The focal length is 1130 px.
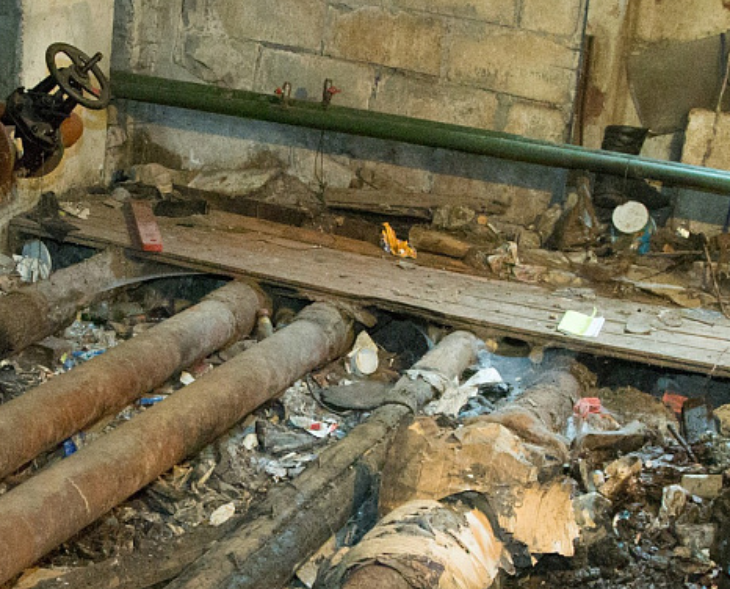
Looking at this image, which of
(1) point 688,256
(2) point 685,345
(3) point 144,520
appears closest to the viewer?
(3) point 144,520

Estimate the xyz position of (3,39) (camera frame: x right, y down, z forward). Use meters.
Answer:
(-1.66, -1.17, 5.15)

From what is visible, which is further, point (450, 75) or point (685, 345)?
point (450, 75)

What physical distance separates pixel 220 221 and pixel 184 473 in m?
1.87

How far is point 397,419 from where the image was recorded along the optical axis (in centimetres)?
401

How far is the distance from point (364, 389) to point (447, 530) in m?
1.27

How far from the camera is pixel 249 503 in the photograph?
380cm

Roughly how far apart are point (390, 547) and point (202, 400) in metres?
0.95

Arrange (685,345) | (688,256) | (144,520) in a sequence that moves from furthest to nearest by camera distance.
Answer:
(688,256) > (685,345) > (144,520)

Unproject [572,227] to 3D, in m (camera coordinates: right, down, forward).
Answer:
(1.00, -0.32, 5.41)

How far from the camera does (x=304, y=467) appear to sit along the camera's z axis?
12.5 feet

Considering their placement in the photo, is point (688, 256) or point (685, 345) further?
point (688, 256)

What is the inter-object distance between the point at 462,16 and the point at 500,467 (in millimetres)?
2848

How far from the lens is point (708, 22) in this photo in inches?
220

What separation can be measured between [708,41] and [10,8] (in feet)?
11.2

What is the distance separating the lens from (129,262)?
16.4 feet

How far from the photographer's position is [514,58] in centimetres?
555

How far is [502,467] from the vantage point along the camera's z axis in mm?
3477

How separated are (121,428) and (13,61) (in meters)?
2.38

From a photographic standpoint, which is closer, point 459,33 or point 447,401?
point 447,401

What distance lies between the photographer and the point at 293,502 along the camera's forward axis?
11.0 ft

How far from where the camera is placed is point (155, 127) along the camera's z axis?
20.2 feet

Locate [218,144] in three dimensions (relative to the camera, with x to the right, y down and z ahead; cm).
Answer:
(-79, -81, 607)
